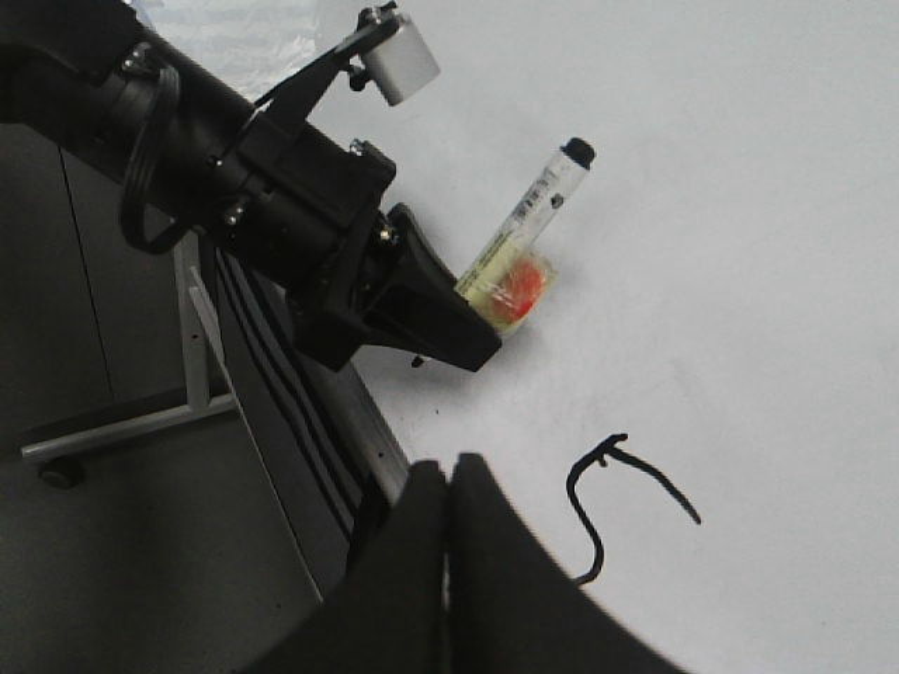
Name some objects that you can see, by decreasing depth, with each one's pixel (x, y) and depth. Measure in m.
- black cord: [229, 285], 0.737 m
- black cord: [288, 385], 0.639 m
- black cord: [606, 448], 0.318 m

